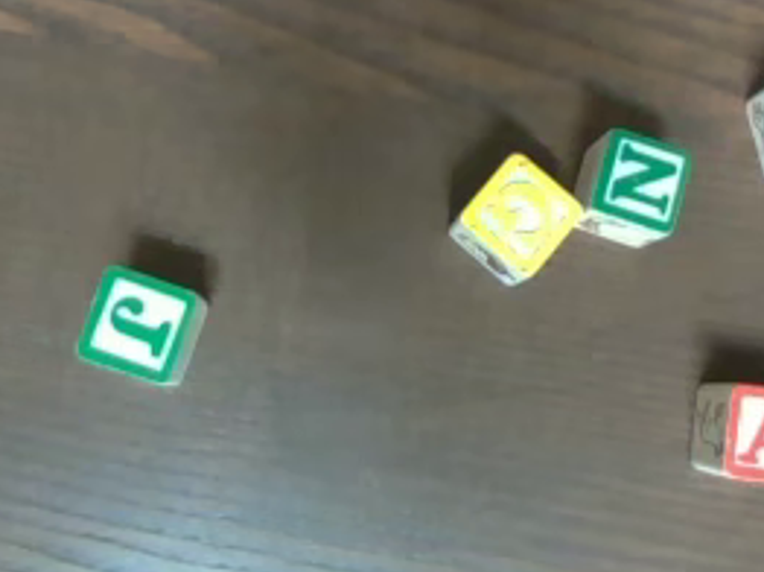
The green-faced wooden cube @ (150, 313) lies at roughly 29 centimeters from the camera.
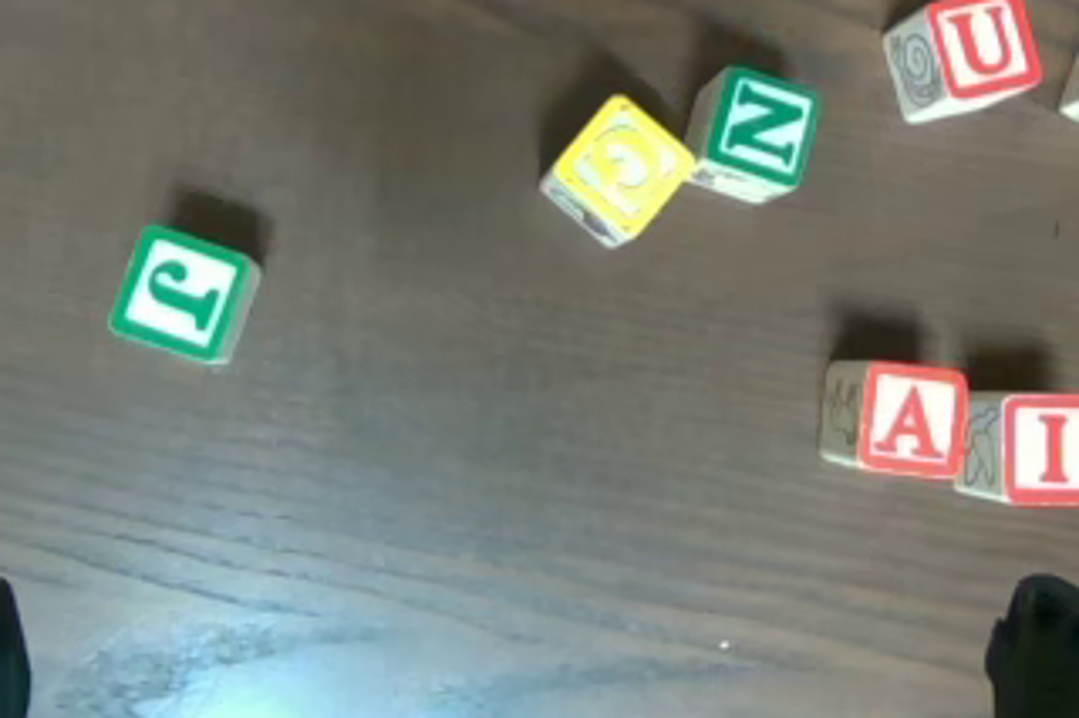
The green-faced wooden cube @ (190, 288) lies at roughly 29 centimeters from the camera.
